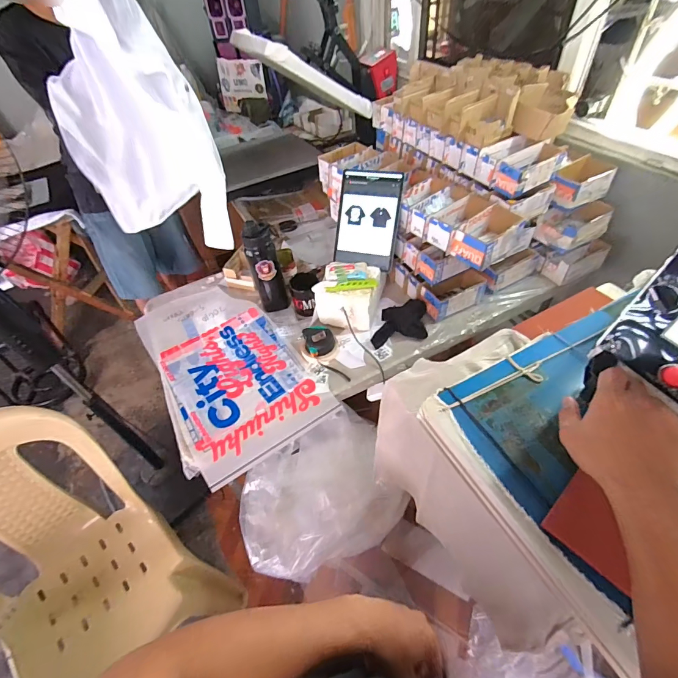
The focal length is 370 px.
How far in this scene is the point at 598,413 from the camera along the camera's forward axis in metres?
0.371

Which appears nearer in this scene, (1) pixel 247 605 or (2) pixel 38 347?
(2) pixel 38 347

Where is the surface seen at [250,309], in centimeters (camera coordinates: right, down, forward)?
(-25.1, -8.2, 105.6)

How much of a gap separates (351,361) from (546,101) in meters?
0.820

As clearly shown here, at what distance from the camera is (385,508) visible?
1.073 m

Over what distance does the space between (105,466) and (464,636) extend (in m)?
1.144

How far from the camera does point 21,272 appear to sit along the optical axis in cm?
166.8

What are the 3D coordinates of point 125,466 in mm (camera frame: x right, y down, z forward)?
(-889, 531, 1560)

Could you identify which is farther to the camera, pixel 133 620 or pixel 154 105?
pixel 154 105

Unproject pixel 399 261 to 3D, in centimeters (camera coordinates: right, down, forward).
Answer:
(16.6, -21.4, 103.5)

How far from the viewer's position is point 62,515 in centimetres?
98.0

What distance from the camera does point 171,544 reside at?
0.978m

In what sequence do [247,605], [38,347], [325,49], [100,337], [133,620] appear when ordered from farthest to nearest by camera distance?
1. [100,337]
2. [325,49]
3. [247,605]
4. [38,347]
5. [133,620]

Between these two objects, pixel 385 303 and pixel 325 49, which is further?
pixel 325 49

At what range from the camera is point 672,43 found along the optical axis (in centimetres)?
103.0

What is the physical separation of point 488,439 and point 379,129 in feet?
3.564

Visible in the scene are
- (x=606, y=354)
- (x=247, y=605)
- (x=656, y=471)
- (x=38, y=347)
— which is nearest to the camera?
(x=656, y=471)

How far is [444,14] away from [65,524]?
2181mm

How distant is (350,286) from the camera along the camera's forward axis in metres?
0.927

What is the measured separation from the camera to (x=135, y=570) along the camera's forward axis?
3.141ft

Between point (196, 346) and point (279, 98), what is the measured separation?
6.182ft

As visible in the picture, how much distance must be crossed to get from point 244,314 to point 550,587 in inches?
34.39

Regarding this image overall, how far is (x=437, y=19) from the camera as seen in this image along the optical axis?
1.478 metres
